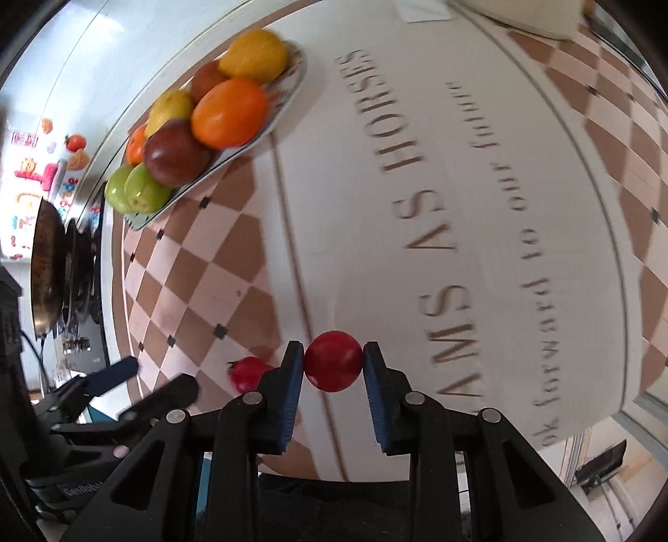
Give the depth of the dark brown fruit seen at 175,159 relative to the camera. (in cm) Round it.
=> approx. 17 centimetres
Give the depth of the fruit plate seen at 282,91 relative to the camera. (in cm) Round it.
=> approx. 18 centimetres
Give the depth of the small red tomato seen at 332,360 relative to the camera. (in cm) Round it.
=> approx. 11 centimetres
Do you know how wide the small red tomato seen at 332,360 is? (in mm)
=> approx. 27 millimetres
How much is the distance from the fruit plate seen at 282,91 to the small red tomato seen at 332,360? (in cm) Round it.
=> approx. 22 centimetres
